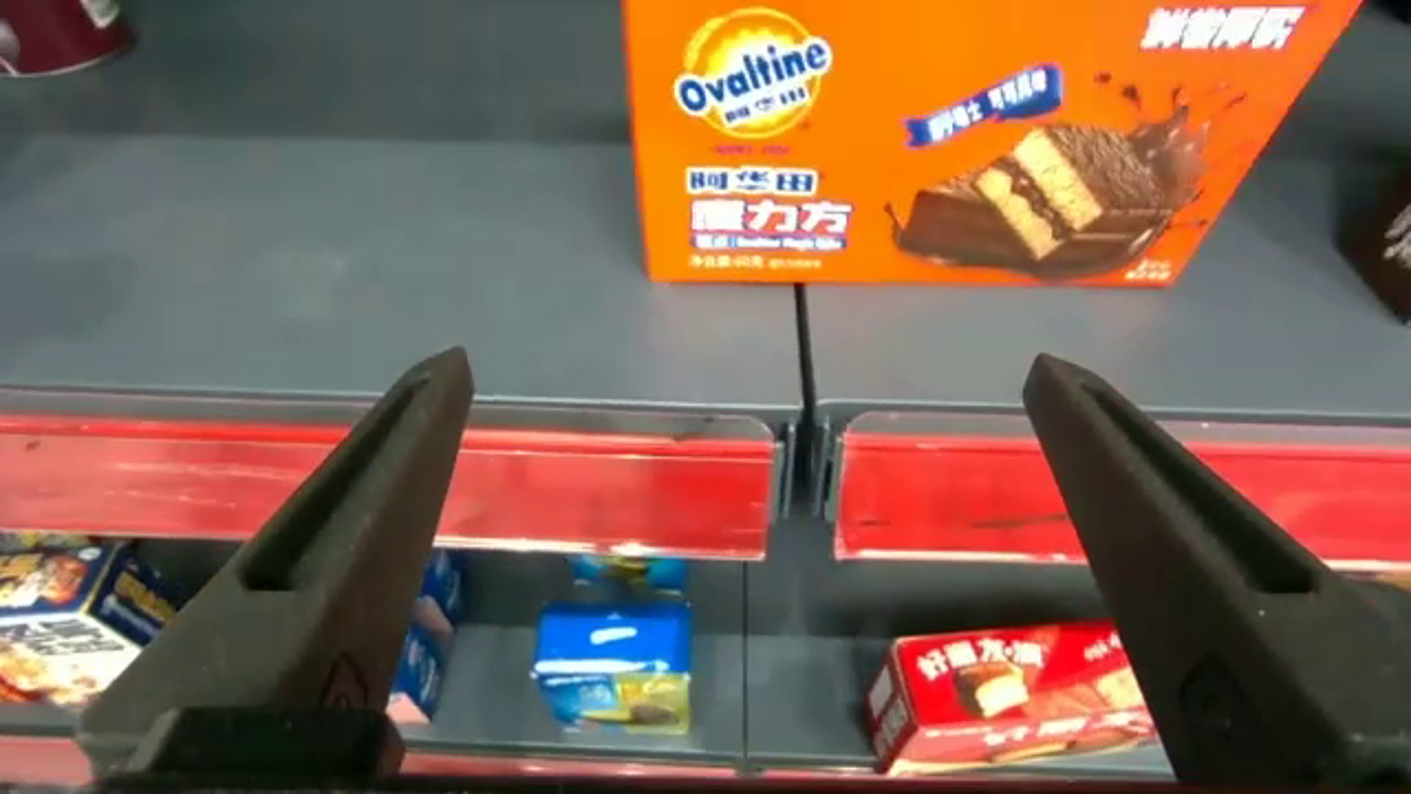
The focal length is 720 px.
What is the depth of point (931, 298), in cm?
24.3
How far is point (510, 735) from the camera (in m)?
0.55
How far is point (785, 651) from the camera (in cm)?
59.3
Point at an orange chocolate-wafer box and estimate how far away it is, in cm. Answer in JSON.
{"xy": [968, 133], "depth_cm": 20.4}
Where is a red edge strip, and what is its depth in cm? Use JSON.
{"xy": [960, 490], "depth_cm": 21.2}
